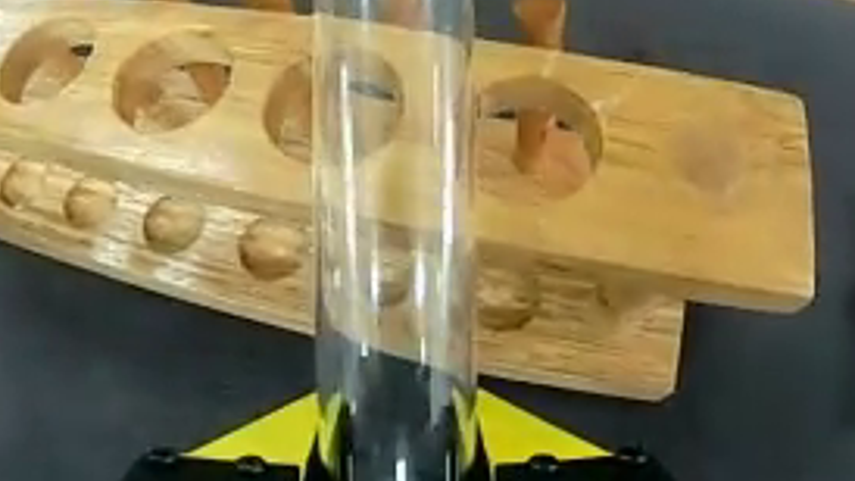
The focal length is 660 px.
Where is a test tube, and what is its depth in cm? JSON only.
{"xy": [391, 85], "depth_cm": 8.8}
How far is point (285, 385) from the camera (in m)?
0.161
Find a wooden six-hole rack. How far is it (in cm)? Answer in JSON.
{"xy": [117, 135], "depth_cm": 9.9}
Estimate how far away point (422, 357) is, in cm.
8.5
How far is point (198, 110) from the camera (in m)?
0.105
